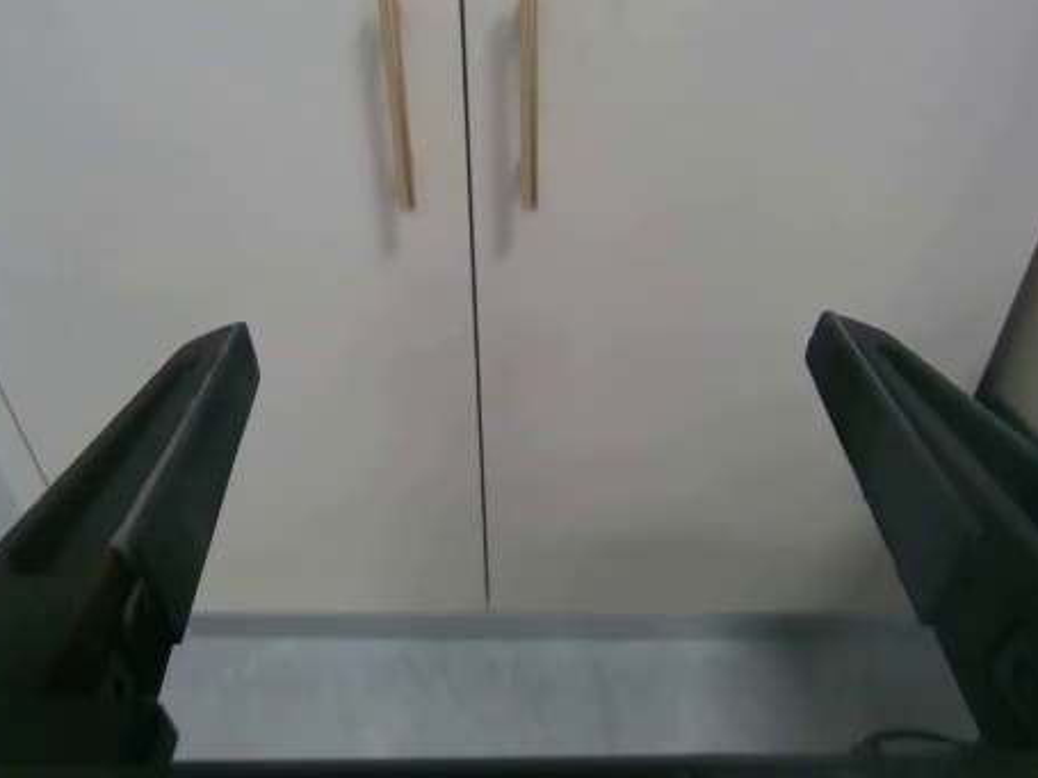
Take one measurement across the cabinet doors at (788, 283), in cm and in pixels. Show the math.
True span ~ 40.8 cm
Endpoints: (479, 279), (1017, 286)
Span in pixels = sqrt((1017 - 479)**2 + (286 - 279)**2) = 538 px
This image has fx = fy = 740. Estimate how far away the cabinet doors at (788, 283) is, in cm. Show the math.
Distance from the camera = focal length * true span / span in pixels = 740 * 40.8 / 538 = 56.1 cm
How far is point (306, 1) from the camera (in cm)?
45.4
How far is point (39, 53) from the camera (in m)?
0.476
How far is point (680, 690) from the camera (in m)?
0.818
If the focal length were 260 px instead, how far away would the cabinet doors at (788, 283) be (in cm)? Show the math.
Distance from the camera = focal length * true span / span in pixels = 260 * 40.8 / 538 = 19.7 cm
